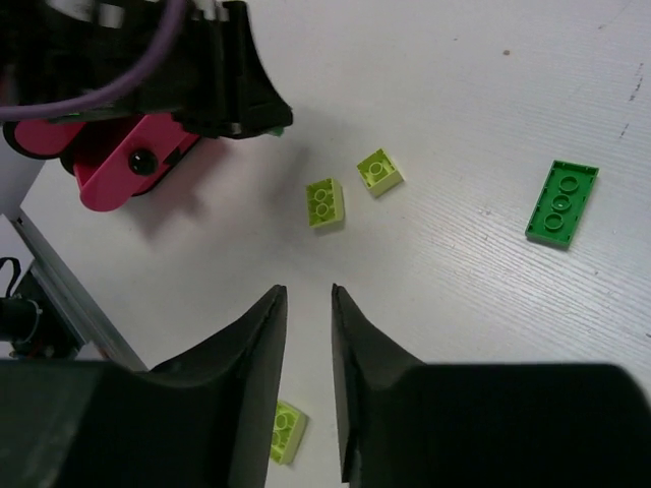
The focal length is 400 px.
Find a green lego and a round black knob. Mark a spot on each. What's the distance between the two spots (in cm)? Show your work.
Green lego: at (568, 185), depth: about 30.8 cm
Round black knob: at (143, 162), depth: about 42.5 cm
Gap in the image plane: about 38.7 cm
Depth gap = 42.5 - 30.8 = 11.7 cm
Distance = sqrt(gap in the image plane^2 + depth gap^2) = sqrt(38.7^2 + 11.7^2) = 40.4 cm
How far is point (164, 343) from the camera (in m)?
0.477
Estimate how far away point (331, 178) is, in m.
0.396
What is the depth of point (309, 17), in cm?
50.7
